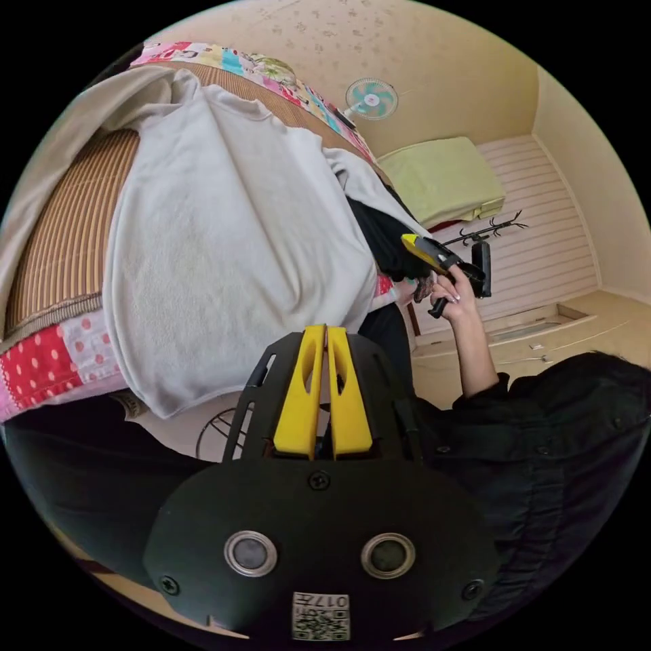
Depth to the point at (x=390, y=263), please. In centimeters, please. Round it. 47
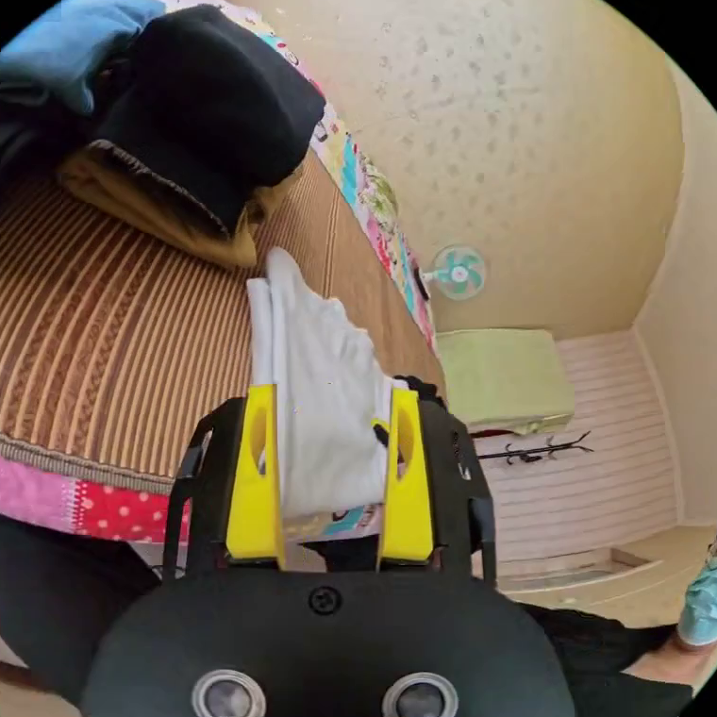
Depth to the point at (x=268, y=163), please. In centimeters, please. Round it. 19
